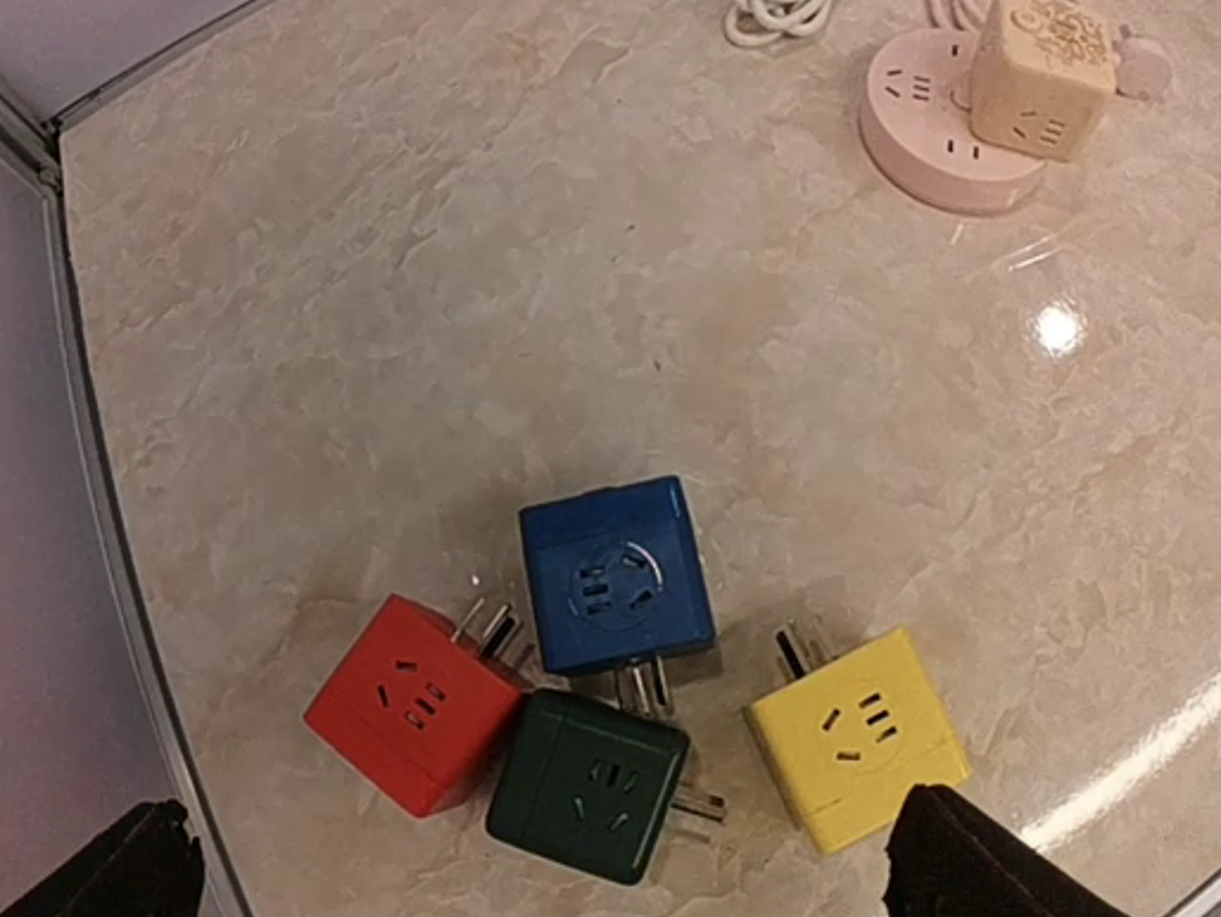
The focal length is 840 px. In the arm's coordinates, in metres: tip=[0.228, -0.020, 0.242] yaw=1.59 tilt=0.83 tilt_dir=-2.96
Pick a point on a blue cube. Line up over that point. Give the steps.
Blue cube: at (614, 566)
Going straight down, the gripper lands at: (640, 778)
Gap right in the picture ≈ -0.006 m
Gap up in the picture ≈ 0.072 m
Picture right, in the arm's axes = (cos(yaw), sin(yaw)) = (cos(1.59), sin(1.59)) = (-0.019, 1.000)
Picture up, in the arm's axes = (-sin(yaw), cos(yaw)) = (-1.000, -0.019)
Move = gap right × picture right + gap up × picture up = -0.006 × (-0.019, 1.000) + 0.072 × (-1.000, -0.019) = (-0.072, -0.007) m
Goal = tip + move = (0.228, -0.020) + (-0.072, -0.007) = (0.156, -0.027) m
Length of the move = √((-0.072)² + (-0.007)²) = 0.072 m
Already lined up (within 0.02 m)? 0.072 ≥ 0.02, so no
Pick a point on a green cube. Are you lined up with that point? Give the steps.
Green cube: at (592, 773)
Going straight down, the gripper lands at: (640, 778)
Gap right in the picture ≈ -0.016 m
Gap up in the picture ≈ 0.003 m
Picture right, in the arm's axes = (cos(yaw), sin(yaw)) = (cos(1.59), sin(1.59)) = (-0.019, 1.000)
Picture up, in the arm's axes = (-sin(yaw), cos(yaw)) = (-1.000, -0.019)
Move = gap right × picture right + gap up × picture up = -0.016 × (-0.019, 1.000) + 0.003 × (-1.000, -0.019) = (-0.003, -0.016) m
Goal = tip + move = (0.228, -0.020) + (-0.003, -0.016) = (0.225, -0.036) m
Length of the move = √((-0.003)² + (-0.016)²) = 0.016 m
Lined up (within 0.02 m)? 0.016 < 0.02, so yes
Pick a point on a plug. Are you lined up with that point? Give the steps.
Plug: at (419, 702)
Going straight down, the gripper lands at: (640, 778)
Gap right in the picture ≈ -0.074 m
Gap up in the picture ≈ 0.028 m
Picture right, in the arm's axes = (cos(yaw), sin(yaw)) = (cos(1.59), sin(1.59)) = (-0.019, 1.000)
Picture up, in the arm's axes = (-sin(yaw), cos(yaw)) = (-1.000, -0.019)
Move = gap right × picture right + gap up × picture up = -0.074 × (-0.019, 1.000) + 0.028 × (-1.000, -0.019) = (-0.027, -0.075) m
Goal = tip + move = (0.228, -0.020) + (-0.027, -0.075) = (0.201, -0.095) m
Length of the move = √((-0.027)² + (-0.075)²) = 0.080 m
Lined up (within 0.02 m)? 0.080 ≥ 0.02, so no
